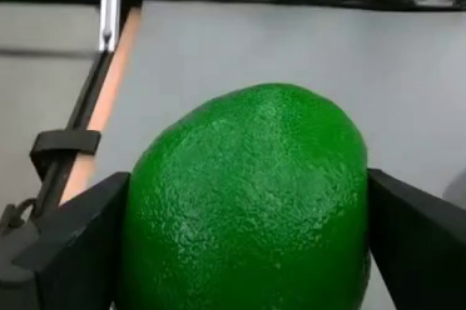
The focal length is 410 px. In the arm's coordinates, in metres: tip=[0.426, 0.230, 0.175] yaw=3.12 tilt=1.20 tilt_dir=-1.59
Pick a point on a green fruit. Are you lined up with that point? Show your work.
Green fruit: pixel (246, 220)
Going straight down, the gripper lands at: (242, 184)
Gap right in the image ≈ -0.001 m
Gap up in the image ≈ -0.024 m
Image right, in the arm's axes = (cos(yaw), sin(yaw)) = (cos(3.12), sin(3.12)) = (-1.000, 0.022)
Image up, in the arm's axes = (-sin(yaw), cos(yaw)) = (-0.022, -1.000)
Move = gap right · image right + gap up · image up = -0.001 · (-1.000, 0.022) + (-0.024) · (-0.022, -1.000) = (0.002, 0.024) m
Goal = tip + move = (0.426, 0.230) + (0.002, 0.024) = (0.428, 0.254) m
Distance to move = √(0.002² + 0.024²) = 0.024 m
Lined up (within 0.02 m)? 0.024 ≥ 0.02, so no
